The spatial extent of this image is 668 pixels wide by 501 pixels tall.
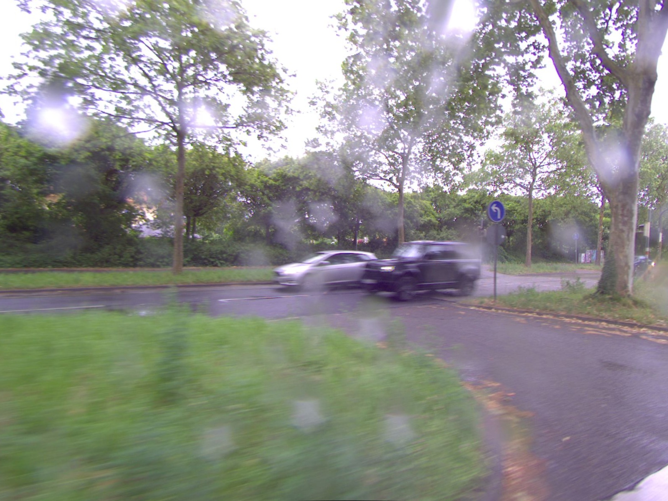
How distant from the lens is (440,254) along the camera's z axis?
1408 cm

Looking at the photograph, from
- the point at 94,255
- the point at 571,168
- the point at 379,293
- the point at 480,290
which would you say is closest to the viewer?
the point at 480,290

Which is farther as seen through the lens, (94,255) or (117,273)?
(94,255)

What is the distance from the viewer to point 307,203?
24.7m

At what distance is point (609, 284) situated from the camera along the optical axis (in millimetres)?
10095

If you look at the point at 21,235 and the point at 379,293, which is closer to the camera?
the point at 379,293

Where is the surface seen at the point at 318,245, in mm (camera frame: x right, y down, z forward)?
(-1113, -324, 29903)

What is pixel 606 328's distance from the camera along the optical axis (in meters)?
7.89

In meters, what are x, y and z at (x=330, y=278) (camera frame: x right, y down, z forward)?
(-0.11, 1.03, 15.87)

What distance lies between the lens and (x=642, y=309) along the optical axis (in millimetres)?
8900

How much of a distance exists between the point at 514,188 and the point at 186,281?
25414 millimetres

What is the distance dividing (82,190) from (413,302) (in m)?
16.3

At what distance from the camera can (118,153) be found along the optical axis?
20.9 m

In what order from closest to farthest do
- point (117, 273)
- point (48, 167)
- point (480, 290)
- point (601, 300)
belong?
point (601, 300)
point (480, 290)
point (117, 273)
point (48, 167)

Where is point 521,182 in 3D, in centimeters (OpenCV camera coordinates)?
(1336, -466, 2877)

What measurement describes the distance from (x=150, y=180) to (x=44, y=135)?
5807mm

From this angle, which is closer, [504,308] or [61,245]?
[504,308]

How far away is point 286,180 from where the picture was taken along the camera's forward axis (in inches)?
1026

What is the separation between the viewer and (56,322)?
17.1 ft

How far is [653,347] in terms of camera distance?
632 centimetres

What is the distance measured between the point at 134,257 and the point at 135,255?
572mm

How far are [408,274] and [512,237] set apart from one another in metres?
35.8

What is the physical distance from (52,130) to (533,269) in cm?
2717
